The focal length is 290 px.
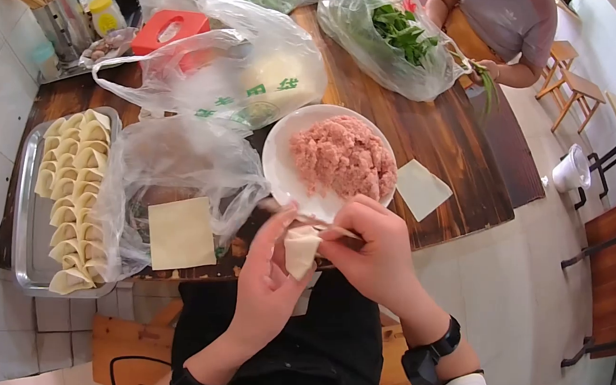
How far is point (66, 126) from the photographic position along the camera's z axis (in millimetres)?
352

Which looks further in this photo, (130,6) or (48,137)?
(130,6)

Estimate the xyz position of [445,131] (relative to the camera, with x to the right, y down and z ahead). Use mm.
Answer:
(274, -109, 521)

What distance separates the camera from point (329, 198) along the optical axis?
16.76 inches

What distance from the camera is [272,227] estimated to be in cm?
29.1

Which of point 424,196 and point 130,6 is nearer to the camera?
point 424,196

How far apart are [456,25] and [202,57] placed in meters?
0.886

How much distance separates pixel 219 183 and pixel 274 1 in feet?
1.399

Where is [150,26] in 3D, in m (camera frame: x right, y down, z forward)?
(-0.282, -0.306, 0.417)

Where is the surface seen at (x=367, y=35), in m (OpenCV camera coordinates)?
(0.117, -0.274, 0.463)

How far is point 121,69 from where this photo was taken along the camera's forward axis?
0.446 m

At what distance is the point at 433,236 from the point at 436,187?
83 millimetres

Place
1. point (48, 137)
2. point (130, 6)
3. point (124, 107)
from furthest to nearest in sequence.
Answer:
point (130, 6), point (124, 107), point (48, 137)

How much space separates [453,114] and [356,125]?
0.932 feet

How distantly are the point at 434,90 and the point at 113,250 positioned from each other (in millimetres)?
588

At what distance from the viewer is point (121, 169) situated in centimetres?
31.3

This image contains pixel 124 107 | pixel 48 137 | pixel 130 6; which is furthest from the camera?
pixel 130 6

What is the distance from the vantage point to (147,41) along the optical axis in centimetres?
39.7

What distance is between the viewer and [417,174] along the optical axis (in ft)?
1.535

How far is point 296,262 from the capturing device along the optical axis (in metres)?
0.282

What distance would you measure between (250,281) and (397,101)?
425mm

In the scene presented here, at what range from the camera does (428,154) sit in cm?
49.4

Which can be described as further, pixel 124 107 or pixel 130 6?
pixel 130 6
